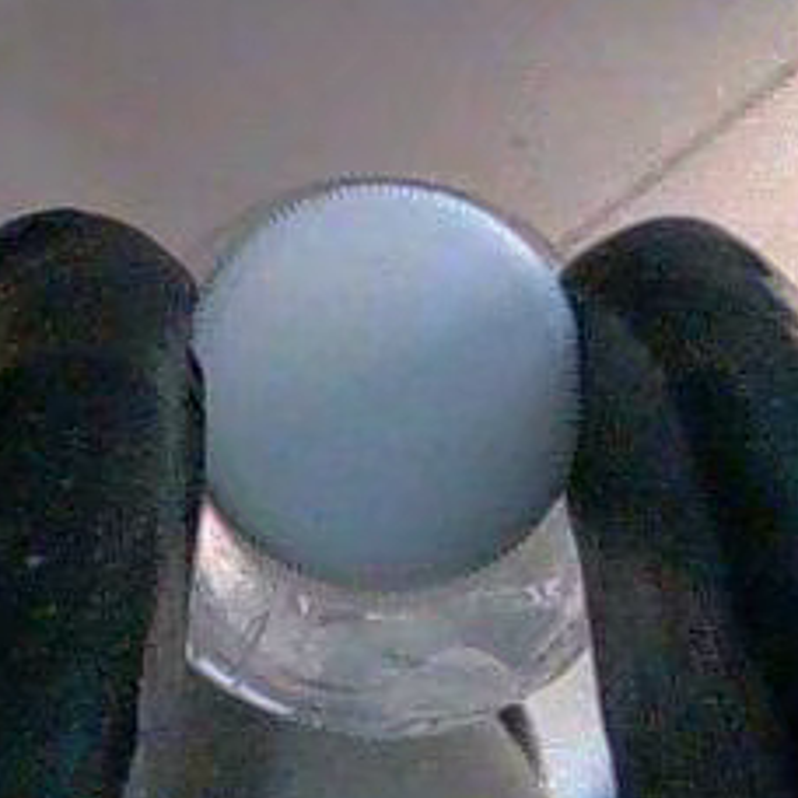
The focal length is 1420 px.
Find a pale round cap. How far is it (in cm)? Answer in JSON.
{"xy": [383, 383], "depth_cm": 9.5}
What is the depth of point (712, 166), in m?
0.66
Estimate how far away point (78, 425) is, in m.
0.08
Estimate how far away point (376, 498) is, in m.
0.09
